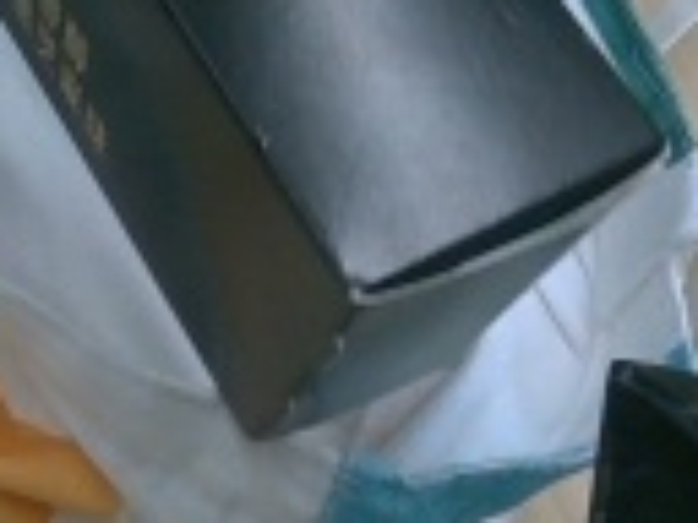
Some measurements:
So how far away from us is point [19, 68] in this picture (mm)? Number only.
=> 196
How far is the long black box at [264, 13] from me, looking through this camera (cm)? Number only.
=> 14.4
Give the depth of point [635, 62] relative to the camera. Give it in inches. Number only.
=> 10.7
